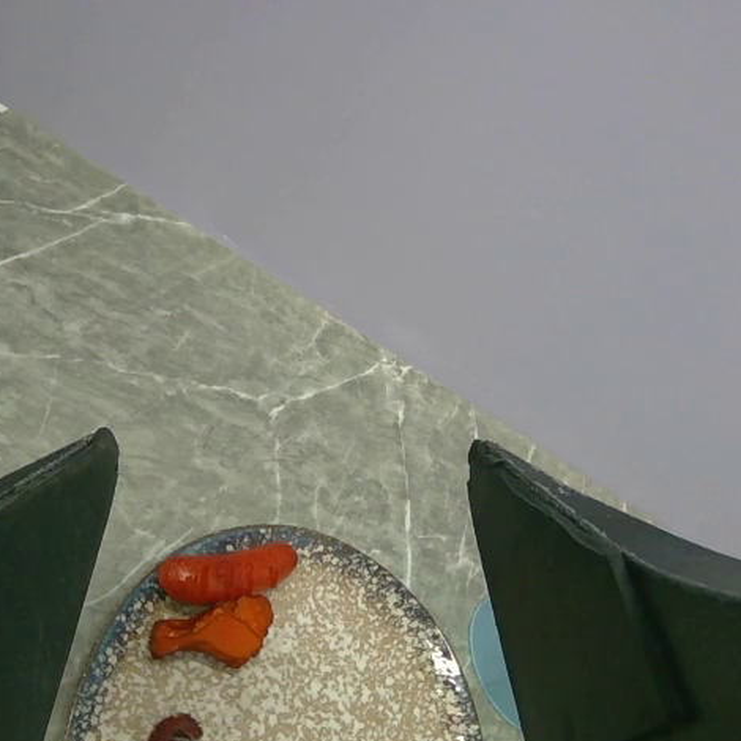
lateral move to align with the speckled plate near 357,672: Right by 1.3 inches
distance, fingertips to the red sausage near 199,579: 9.1 inches
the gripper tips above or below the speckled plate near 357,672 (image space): Above
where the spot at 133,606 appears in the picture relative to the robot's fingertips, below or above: Below
